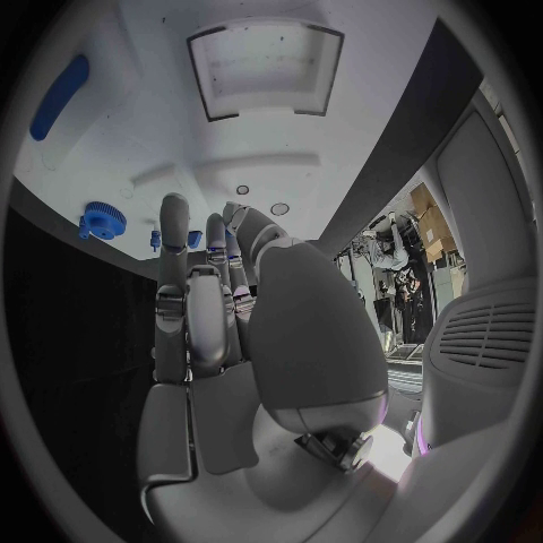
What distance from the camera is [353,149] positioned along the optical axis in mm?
107

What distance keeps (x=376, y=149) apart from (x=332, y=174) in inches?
2.00

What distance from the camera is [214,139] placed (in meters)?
0.095

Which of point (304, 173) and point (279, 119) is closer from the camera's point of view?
point (279, 119)

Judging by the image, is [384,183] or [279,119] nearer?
[279,119]

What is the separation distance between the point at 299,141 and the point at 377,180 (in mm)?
114

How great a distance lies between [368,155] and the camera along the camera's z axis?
110 millimetres

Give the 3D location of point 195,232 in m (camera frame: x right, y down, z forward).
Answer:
(-0.102, -0.044, 0.198)

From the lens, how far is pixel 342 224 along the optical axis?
0.238 meters

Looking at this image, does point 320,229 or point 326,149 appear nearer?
point 326,149

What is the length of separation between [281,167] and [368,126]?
8.0cm

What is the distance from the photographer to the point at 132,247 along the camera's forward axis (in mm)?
221

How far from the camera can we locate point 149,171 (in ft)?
0.340

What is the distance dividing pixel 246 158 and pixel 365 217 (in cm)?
21.2

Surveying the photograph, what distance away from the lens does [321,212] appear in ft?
0.632

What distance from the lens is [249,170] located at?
0.120 m

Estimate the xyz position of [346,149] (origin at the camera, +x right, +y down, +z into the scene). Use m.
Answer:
(0.070, -0.086, 0.108)

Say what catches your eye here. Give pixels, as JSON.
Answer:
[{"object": "long blue rounded bar", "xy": [60, 96]}]
